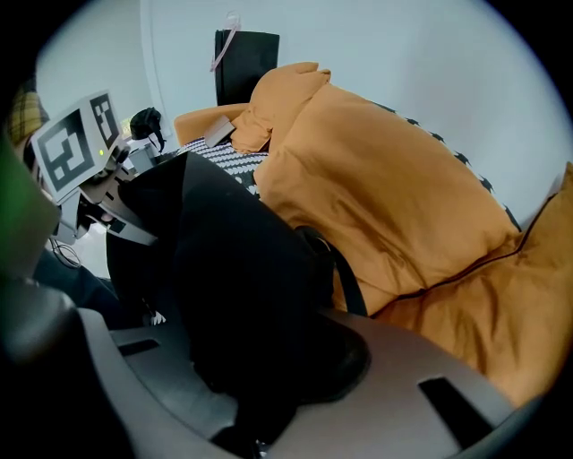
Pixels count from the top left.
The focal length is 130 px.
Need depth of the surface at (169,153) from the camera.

Roughly 112.2 centimetres.

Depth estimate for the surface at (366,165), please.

Around 16.4 centimetres.

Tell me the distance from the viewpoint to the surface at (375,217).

Somewhere near 16.4 centimetres.

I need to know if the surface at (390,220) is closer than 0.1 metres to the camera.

no

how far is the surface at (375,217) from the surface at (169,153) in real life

~194.8 centimetres

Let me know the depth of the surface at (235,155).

About 49.4 centimetres.

